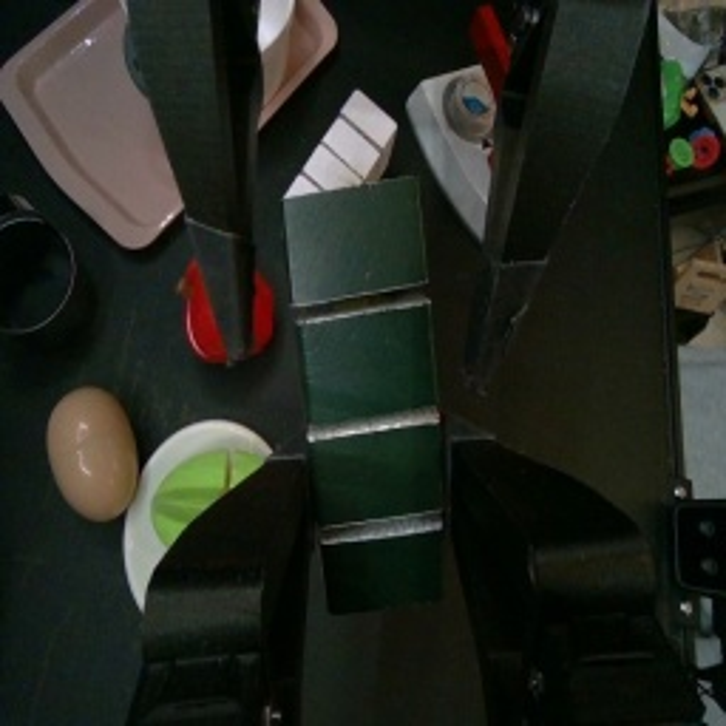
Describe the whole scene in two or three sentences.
Black gripper fingers reach over a dark tabletop, with a dark green segmented object between them. Around it are a pinkish tray, a white segmented block, a dark round container, a brown egg-shaped object and a white dish with something green in it. Brightly coloured small items sit beyond the table's edge on the right.
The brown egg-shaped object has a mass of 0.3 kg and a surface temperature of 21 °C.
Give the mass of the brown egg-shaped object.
0.3 kg
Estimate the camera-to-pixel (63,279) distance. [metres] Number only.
0.339
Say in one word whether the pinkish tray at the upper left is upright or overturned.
Upright
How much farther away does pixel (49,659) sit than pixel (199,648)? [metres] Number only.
0.229
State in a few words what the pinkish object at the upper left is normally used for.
Carrying or holding items
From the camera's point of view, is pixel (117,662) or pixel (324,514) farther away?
pixel (117,662)
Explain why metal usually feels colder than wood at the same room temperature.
Metal conducts heat away from your skin faster than wood does.
